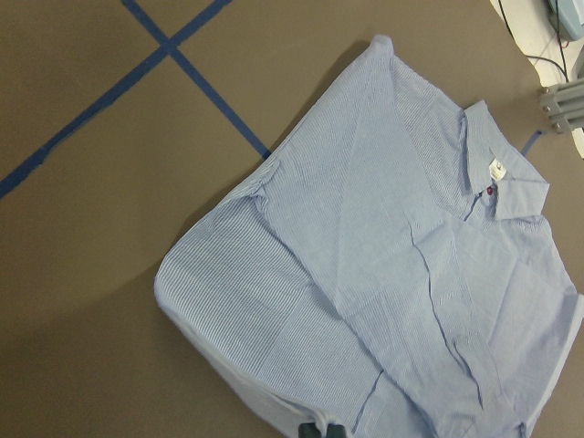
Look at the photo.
> Tell me which of point <565, 107> and point <157, 367> is more distant from the lens.
point <565, 107>
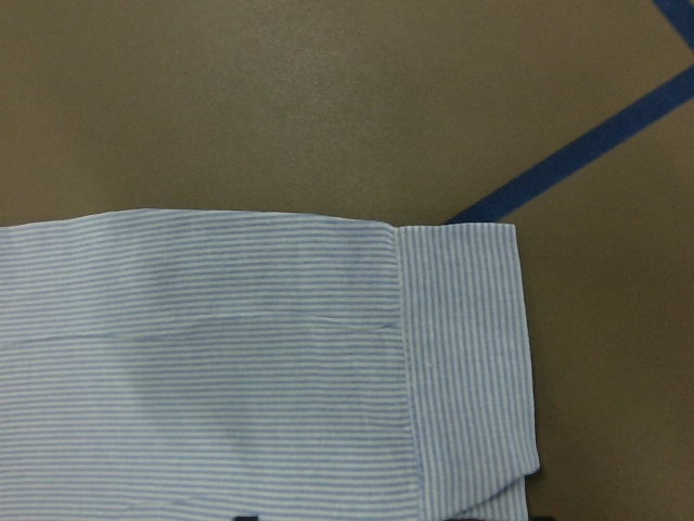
> Tell me which of point <179, 262> and point <614, 433> is more distant from the lens.
point <179, 262>
